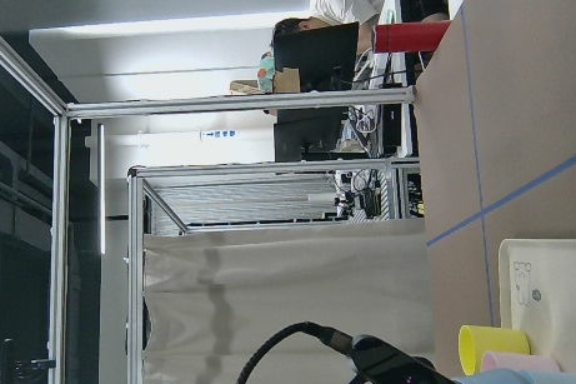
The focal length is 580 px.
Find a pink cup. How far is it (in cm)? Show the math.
Location: (489, 358)
Edges: (482, 361), (554, 361)
Size in pixels = 554 - 482 = 72 px
Actual size ≈ 9.3 cm
Depth = focal length * actual size / size in pixels = 580 * 9.3 / 72 = 74.9 cm
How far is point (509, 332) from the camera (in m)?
0.862
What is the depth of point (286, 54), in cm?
224.3
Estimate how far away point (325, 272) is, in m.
2.011
